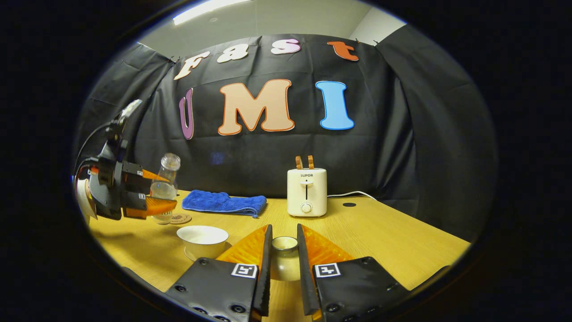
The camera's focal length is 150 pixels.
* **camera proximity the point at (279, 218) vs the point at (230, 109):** point at (279, 218)
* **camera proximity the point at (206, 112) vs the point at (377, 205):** point at (377, 205)
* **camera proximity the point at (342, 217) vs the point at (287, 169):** point at (342, 217)
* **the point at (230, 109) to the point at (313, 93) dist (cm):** 43.9
